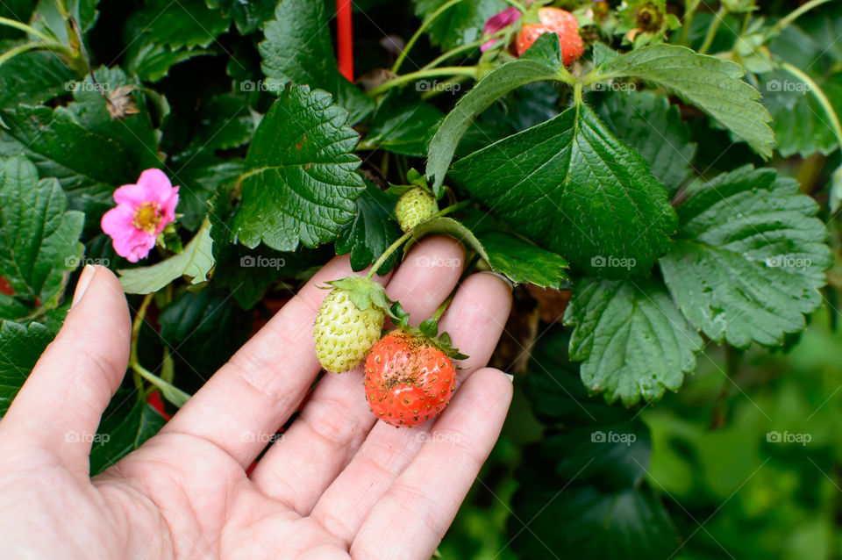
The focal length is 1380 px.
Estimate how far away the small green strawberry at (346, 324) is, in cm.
36.4
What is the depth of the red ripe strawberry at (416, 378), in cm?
36.3
